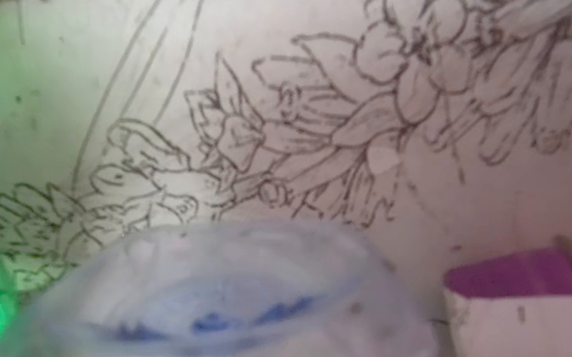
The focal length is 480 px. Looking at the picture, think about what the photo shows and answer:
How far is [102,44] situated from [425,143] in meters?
0.061

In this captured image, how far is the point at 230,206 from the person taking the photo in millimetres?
94

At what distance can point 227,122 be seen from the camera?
0.093 meters

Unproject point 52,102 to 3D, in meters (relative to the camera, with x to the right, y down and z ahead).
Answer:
(-0.044, -0.013, 0.092)

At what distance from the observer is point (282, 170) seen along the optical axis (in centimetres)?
9.4

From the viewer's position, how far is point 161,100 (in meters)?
0.092

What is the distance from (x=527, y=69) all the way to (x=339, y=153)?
0.114 feet

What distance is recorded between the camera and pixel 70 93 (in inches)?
3.61

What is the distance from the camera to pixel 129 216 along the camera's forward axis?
94 millimetres

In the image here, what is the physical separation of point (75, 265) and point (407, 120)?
0.229ft

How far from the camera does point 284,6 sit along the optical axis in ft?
0.299

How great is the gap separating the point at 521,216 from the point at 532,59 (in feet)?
0.085

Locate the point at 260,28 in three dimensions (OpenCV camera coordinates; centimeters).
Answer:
(-0.5, -2.4, 9.1)

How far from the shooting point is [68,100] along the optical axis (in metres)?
0.092

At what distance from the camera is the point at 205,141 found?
0.306ft

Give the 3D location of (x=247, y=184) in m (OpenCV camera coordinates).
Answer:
(-0.008, 0.002, 0.094)

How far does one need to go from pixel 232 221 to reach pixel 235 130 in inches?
0.63
